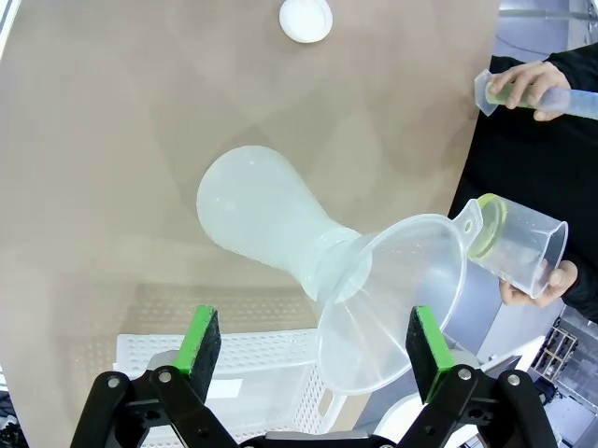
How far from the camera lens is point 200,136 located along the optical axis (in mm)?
291

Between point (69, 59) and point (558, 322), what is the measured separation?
23.378 ft

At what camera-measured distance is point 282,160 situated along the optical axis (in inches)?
12.81

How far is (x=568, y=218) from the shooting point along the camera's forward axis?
441mm

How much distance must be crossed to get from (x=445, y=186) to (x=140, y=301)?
1.436 feet

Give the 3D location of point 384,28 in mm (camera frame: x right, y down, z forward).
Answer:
(98, -234, 339)

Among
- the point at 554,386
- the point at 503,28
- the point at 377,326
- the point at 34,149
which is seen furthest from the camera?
the point at 554,386

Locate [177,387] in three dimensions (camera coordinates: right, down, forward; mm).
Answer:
(-35, 45, 85)

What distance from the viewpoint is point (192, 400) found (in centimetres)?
8.1

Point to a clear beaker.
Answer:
[529, 245]

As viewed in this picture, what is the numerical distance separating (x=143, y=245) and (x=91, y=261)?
5.5 centimetres

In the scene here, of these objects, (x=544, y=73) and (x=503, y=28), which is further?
(x=503, y=28)

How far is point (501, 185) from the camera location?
0.525m

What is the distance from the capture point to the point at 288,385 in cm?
46.1

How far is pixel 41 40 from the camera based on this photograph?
189 mm

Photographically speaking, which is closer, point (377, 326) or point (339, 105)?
point (377, 326)

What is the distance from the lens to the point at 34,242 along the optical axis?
0.240 metres

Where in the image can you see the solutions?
(487, 227)

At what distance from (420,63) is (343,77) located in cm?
12.5
